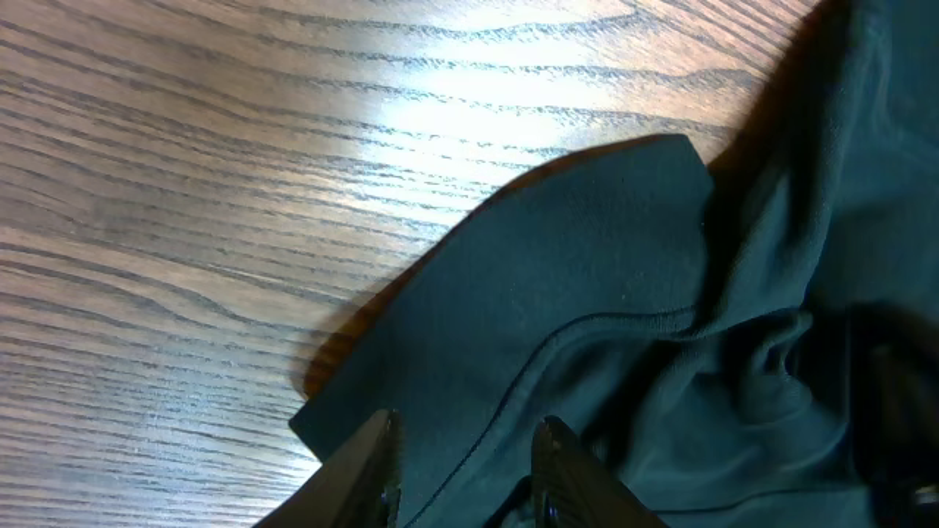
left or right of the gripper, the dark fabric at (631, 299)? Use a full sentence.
From the hand's current position, the dark fabric is to the right.
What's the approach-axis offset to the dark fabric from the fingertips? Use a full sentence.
The remaining forward travel before the fingers are even with the dark fabric is 7.6 centimeters.
